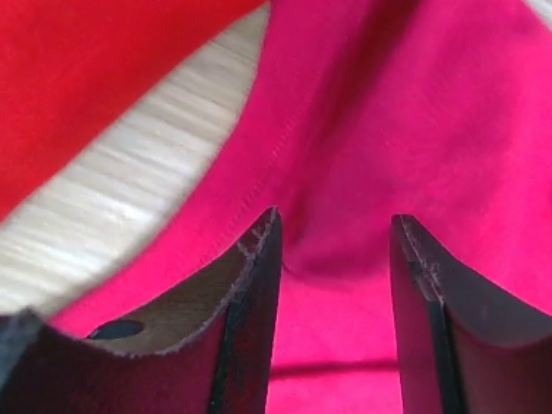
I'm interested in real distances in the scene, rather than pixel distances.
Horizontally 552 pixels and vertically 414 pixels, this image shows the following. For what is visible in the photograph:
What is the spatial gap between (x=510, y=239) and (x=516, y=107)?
1.61 inches

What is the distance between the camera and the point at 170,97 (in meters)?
0.160

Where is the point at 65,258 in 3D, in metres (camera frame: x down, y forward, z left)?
(0.015, 0.182, 0.063)

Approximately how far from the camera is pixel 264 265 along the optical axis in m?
0.112

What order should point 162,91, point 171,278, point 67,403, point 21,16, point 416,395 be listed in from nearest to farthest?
point 67,403, point 416,395, point 21,16, point 162,91, point 171,278

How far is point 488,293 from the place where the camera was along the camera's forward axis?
0.291 ft

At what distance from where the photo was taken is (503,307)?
0.081 metres

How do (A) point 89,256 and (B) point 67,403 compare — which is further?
(A) point 89,256

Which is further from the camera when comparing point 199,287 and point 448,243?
point 448,243

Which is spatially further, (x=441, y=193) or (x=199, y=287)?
(x=441, y=193)

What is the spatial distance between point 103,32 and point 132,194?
0.054m

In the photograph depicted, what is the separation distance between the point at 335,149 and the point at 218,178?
0.036 meters

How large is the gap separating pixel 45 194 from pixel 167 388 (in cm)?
13.3

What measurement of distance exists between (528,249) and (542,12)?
72 millimetres

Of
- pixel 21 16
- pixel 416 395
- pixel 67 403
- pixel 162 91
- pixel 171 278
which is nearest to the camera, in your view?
pixel 67 403

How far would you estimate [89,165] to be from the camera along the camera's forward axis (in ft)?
0.555

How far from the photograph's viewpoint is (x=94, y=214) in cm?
17.6

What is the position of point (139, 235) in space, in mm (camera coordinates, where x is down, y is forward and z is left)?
(8, 179, 40)

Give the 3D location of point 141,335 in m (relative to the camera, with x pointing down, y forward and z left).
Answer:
(0.016, 0.076, 0.017)

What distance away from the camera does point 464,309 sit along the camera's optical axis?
0.082m

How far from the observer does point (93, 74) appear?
138 millimetres

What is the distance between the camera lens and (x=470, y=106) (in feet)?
0.493

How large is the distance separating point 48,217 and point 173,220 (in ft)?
0.119
